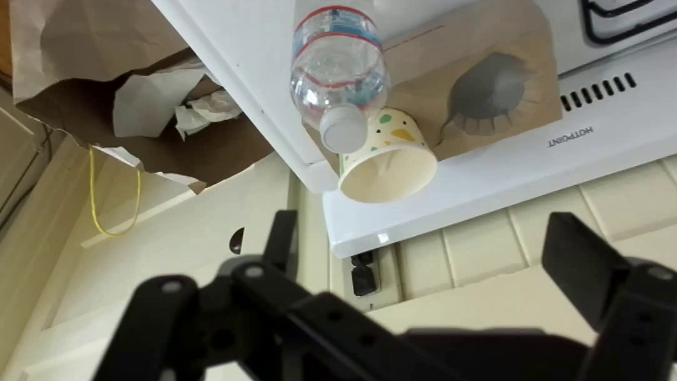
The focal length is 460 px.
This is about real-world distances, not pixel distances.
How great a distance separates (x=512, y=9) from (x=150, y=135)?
0.593m

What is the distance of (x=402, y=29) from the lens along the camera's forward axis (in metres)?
0.431

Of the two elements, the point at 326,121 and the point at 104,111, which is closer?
the point at 326,121

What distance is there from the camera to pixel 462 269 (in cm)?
53.6

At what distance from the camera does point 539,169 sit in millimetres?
500

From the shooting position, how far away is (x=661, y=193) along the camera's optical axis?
0.476 metres

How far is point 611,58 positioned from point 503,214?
0.683 feet

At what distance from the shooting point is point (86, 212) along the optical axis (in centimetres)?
157.8

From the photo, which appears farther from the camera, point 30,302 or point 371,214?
point 30,302

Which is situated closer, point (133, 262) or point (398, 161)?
point (398, 161)

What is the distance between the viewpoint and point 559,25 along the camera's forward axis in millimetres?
479

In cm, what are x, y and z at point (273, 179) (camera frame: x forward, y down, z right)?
(80.5, -1.9, -11.4)

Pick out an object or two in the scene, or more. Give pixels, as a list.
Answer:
- water bottle (338, 58)

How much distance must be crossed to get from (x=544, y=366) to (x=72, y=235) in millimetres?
1694

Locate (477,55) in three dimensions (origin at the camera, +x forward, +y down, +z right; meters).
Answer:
(0.368, -0.109, 0.111)

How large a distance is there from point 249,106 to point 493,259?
321 mm

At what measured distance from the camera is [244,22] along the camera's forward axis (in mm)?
420

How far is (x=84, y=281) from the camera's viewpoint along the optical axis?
1.274 m
